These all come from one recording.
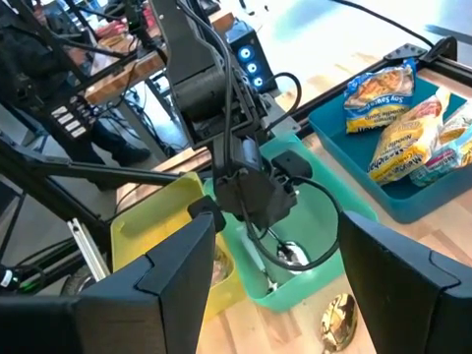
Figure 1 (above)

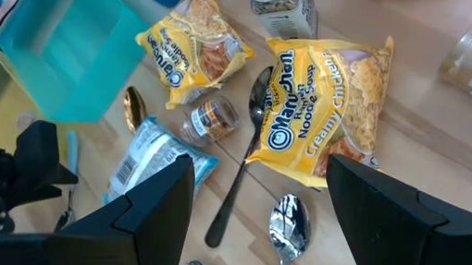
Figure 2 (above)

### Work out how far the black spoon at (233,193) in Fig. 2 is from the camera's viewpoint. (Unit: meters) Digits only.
0.33

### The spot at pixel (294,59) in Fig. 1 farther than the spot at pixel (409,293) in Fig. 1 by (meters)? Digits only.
2.69

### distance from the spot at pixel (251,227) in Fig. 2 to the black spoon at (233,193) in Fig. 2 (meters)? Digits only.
0.04

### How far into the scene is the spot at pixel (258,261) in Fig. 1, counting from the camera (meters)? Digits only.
0.48

